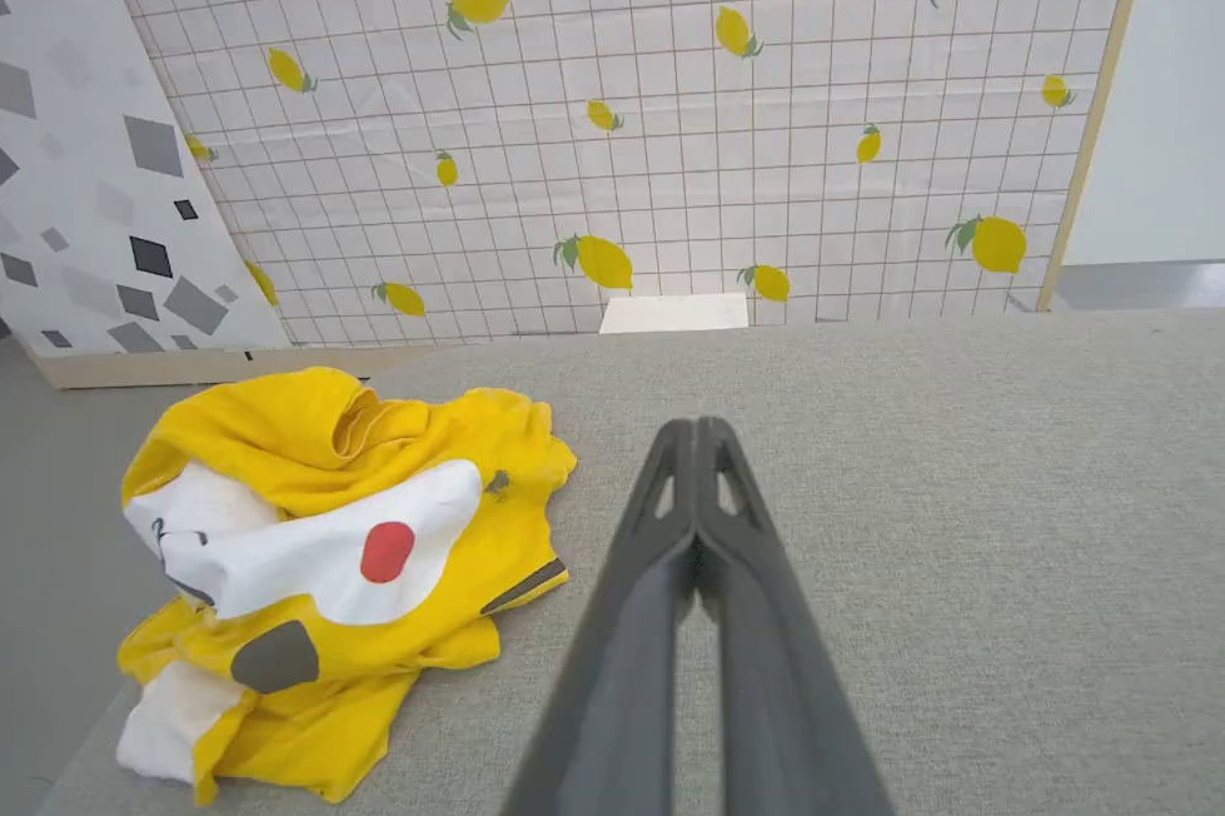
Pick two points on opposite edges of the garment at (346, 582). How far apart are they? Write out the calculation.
True size ≈ 16.3 cm
Endpoints: (341, 799), (351, 376)
Size in pixels = √((351 - 341)² + (799 - 376)²) = 423 px
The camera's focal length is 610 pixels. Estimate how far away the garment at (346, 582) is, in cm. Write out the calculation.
Depth = focal length · true size / size in pixels = 610 · 16.3 / 423 = 23.5 cm
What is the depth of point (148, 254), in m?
0.988
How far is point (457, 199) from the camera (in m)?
0.910
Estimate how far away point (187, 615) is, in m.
0.263
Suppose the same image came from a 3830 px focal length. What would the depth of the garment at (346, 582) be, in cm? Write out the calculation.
Depth = focal length · true size / size in pixels = 3830 · 16.3 / 423 = 147.6 cm
